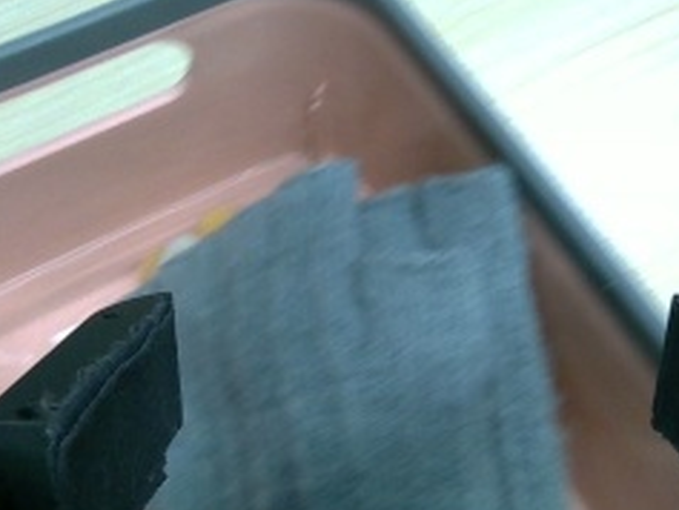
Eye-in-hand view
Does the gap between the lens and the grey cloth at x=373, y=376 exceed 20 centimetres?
no
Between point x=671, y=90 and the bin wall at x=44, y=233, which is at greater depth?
point x=671, y=90
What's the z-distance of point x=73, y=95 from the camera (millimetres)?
approximately 276 millimetres
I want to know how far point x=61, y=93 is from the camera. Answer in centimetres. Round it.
approximately 28 centimetres
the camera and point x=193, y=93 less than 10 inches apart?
yes
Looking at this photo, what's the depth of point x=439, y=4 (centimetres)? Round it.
approximately 30 centimetres
